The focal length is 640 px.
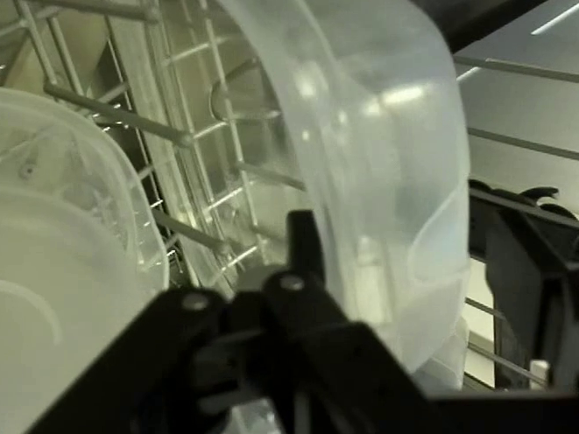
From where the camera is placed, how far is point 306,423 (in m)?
0.11

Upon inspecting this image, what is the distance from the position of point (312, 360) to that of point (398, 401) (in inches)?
0.60

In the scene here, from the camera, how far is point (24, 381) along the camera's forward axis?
162 millimetres

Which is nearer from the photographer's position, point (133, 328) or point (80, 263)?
point (133, 328)

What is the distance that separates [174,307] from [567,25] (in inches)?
51.25

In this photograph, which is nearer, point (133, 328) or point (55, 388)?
point (133, 328)

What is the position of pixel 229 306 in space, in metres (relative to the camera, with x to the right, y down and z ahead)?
(-0.012, 0.017, 0.126)

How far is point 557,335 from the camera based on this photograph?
0.13 m

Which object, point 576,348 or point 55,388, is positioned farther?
point 55,388

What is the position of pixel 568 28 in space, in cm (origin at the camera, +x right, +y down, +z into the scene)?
(53.1, -36.0, 120.7)

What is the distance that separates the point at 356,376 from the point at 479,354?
371 mm

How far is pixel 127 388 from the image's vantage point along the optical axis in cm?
9.6

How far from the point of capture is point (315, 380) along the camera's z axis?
0.10 m

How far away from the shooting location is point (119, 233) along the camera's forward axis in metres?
0.17

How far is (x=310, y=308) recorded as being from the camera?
11.9 centimetres

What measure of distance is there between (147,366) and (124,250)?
7.0cm

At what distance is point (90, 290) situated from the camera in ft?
0.52

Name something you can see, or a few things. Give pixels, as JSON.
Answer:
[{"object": "prongs", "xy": [123, 114]}, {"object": "clear bowl", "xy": [407, 129]}]
